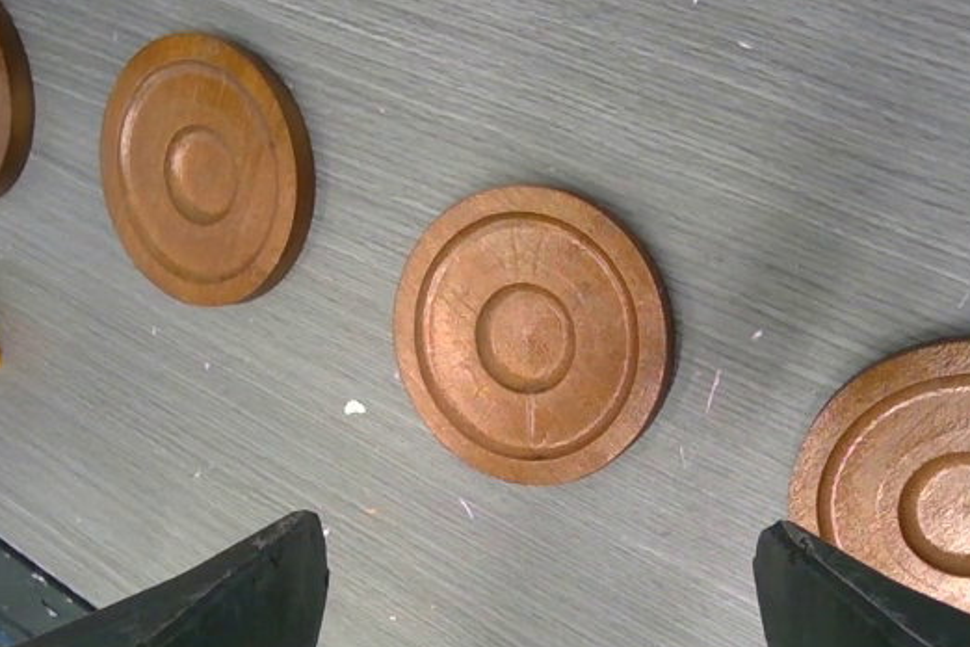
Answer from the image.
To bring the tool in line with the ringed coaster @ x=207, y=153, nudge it left.
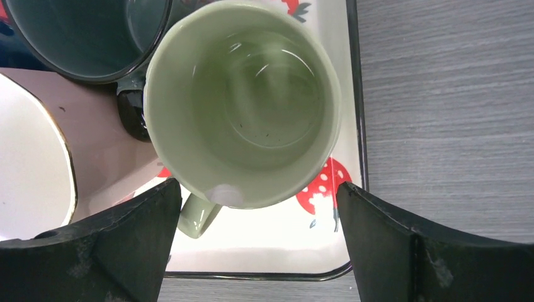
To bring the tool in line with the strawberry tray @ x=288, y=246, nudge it right.
